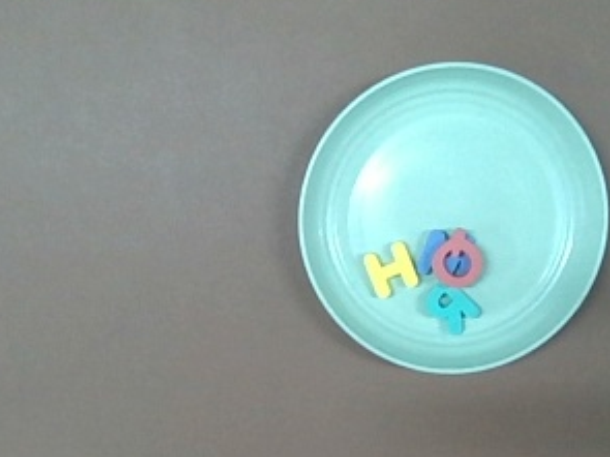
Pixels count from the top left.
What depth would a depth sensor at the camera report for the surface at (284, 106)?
About 0.556 m.

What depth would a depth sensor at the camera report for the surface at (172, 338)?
About 0.572 m.

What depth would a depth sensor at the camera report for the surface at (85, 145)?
About 0.574 m.

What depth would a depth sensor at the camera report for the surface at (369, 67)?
About 0.548 m.

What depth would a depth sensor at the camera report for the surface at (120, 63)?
About 0.569 m.

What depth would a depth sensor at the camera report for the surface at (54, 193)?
About 0.578 m.

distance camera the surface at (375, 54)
About 0.548 m.

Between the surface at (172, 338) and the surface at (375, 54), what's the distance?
About 0.239 m.

